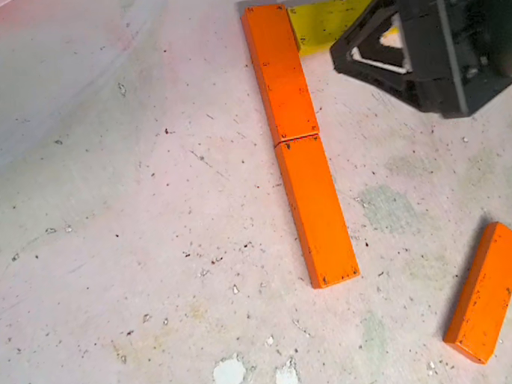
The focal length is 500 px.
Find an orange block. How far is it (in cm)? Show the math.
Position in the image: (484, 299)
Edge pixels: (465, 355), (510, 230)
Size in pixels = √((510 - 465)² + (355 - 230)²) = 133 px
Physical size ≈ 8.8 cm
Depth = focal length × physical size / size in pixels = 500 × 8.8 / 133 = 33.1 cm
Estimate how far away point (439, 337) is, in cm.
33.8
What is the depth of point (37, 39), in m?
0.296
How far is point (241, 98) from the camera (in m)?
0.329
